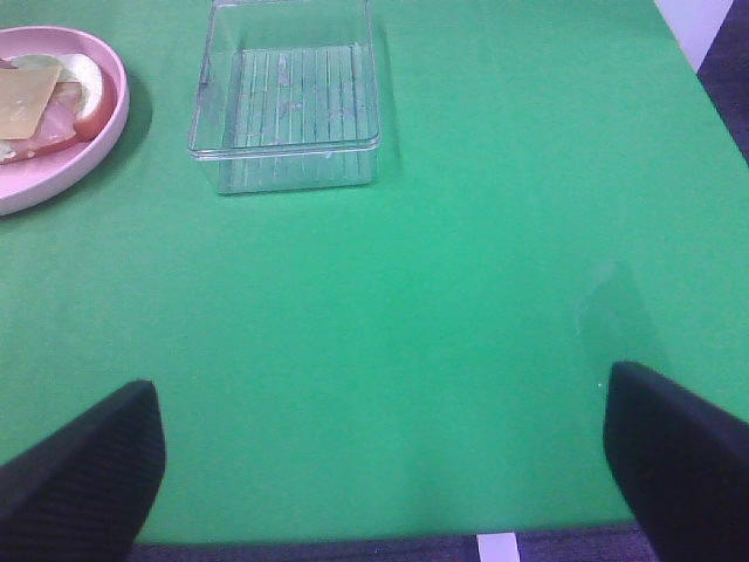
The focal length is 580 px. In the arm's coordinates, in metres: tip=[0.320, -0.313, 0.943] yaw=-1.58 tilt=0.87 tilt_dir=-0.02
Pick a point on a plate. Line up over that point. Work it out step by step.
Plate: pixel (35, 180)
Where the gripper would land: (357, 520)
Error right in the image ~ -0.240 m
Error up in the image ~ 0.235 m
Image right, in the arm's axes = (cos(yaw), sin(yaw)) = (cos(-1.58), sin(-1.58)) = (-0.009, -1.000)
Image up, in the arm's axes = (-sin(yaw), cos(yaw)) = (1.000, -0.009)
Move = error right * image right + error up * image up = -0.240 * (-0.009, -1.000) + 0.235 * (1.000, -0.009) = (0.237, 0.238) m
New position = tip + move = (0.320, -0.313) + (0.237, 0.238) = (0.557, -0.075) m
Length of the move = sqrt(0.237**2 + 0.238**2) = 0.336 m
Lined up before the move (within 0.02 m)? 0.336 >= 0.02, so no
